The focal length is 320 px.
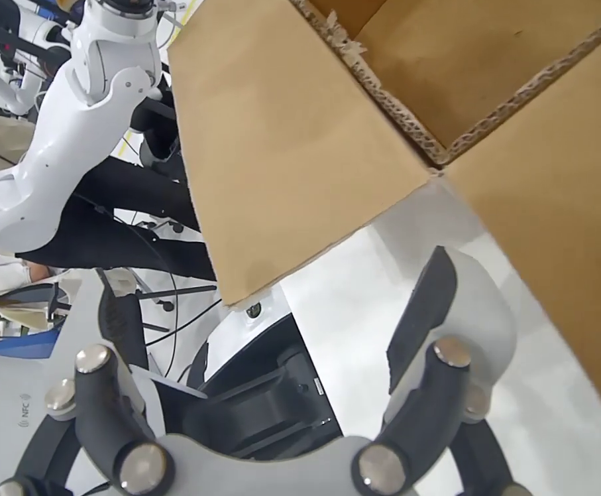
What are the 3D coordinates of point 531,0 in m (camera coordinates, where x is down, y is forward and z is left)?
(-0.202, 0.251, -0.191)

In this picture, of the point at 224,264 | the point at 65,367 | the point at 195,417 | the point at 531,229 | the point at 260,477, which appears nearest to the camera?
the point at 260,477

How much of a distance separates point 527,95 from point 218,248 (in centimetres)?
16.2

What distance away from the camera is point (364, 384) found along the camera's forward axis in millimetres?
322

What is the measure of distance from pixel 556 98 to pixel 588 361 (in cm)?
8.8

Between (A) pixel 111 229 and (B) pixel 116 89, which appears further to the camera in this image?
(A) pixel 111 229

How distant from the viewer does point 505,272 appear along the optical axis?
254 millimetres

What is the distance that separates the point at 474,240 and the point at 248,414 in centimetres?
67.1

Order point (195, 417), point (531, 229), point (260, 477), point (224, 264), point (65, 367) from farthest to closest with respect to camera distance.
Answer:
point (195, 417), point (224, 264), point (531, 229), point (65, 367), point (260, 477)

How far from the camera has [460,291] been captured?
0.084m

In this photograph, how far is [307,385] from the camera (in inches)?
29.88

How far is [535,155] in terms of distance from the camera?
11.3cm

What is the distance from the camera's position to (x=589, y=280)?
0.101 m

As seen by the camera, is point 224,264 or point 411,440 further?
point 224,264

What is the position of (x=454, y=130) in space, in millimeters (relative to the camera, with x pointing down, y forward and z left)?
(-99, 280, -133)

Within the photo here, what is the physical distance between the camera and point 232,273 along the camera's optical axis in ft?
0.582

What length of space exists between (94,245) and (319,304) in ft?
2.315

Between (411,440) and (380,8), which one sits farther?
(380,8)

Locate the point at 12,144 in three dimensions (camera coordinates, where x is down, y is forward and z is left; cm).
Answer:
(-22.6, 64.3, 64.2)

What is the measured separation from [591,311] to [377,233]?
231 mm

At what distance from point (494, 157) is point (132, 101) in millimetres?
439

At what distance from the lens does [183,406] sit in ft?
2.172

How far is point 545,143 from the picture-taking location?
0.112 meters
